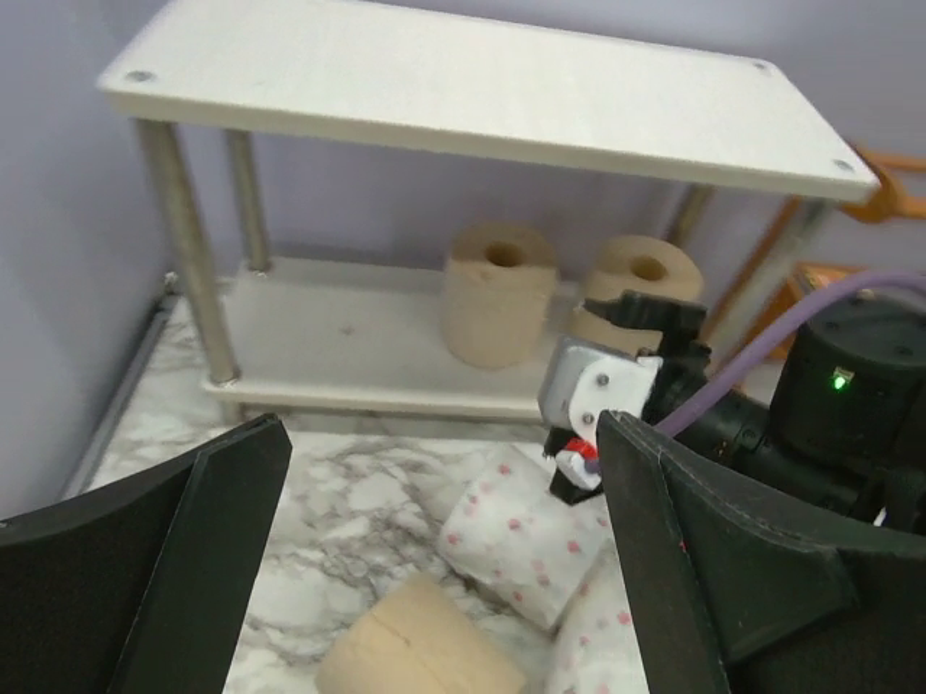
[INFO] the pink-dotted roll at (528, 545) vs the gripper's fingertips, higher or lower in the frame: Lower
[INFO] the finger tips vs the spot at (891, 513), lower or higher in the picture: Higher
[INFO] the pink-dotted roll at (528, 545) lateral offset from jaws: Right: 5.6 cm
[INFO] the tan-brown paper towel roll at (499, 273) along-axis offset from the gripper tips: 32.0 cm
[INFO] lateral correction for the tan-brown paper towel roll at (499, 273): Right: 4.0 cm
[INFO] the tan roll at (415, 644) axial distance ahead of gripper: 1.1 cm
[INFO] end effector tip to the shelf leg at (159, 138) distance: 32.0 cm
